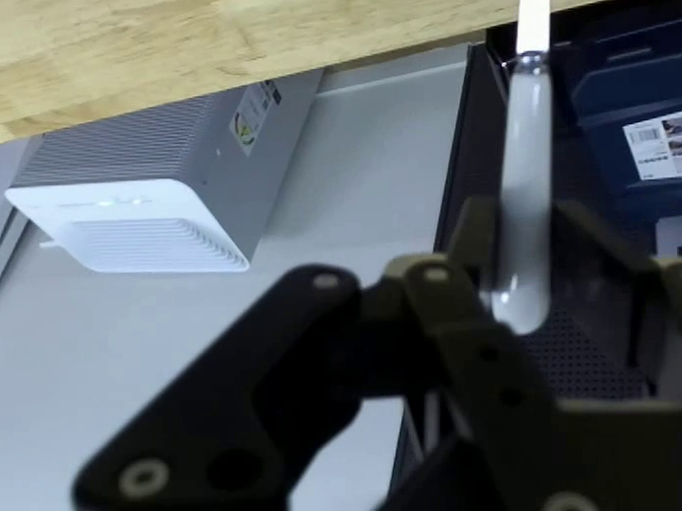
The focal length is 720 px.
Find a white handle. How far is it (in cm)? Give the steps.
Location: (531, 272)
Opposite edges: (499, 199), (551, 200)
Size in pixels = √((551 - 499)² + (200 - 199)²) = 52 px
Physical size ≈ 1.2 cm
Depth = focal length · physical size / size in pixels = 720 · 1.2 / 52 = 16.6 cm
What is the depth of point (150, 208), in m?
1.08
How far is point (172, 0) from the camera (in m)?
0.48
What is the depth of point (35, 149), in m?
1.16
